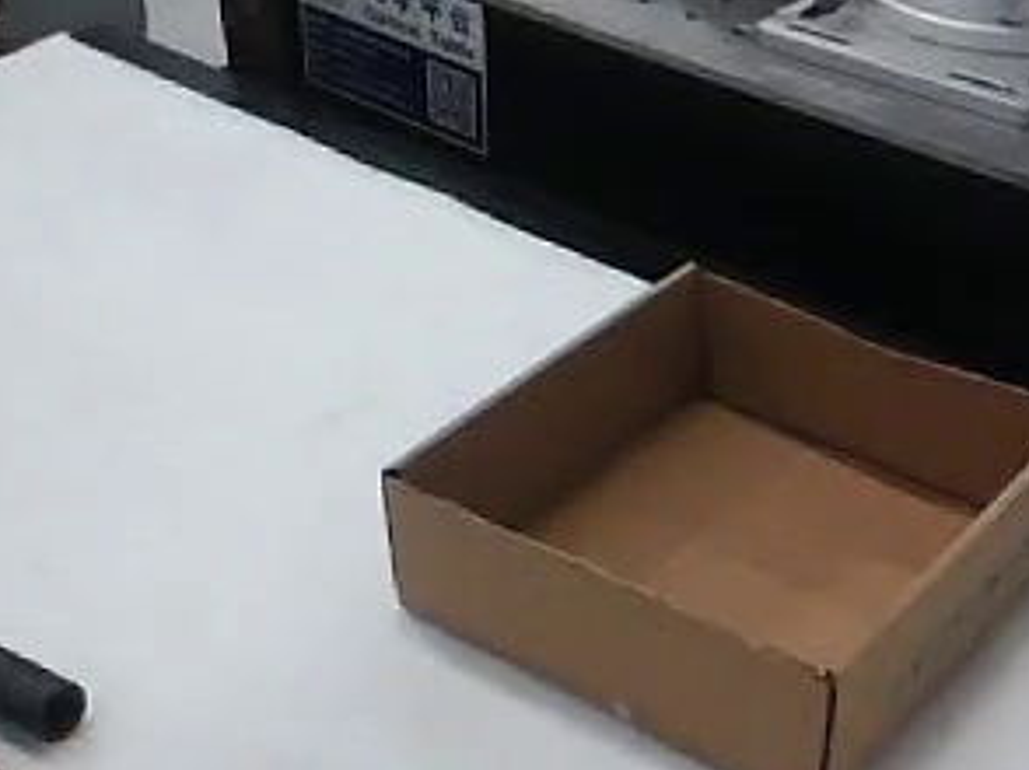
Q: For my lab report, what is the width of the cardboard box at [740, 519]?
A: approx. 15.8 centimeters
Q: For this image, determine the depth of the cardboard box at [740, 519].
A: approx. 54.5 centimeters
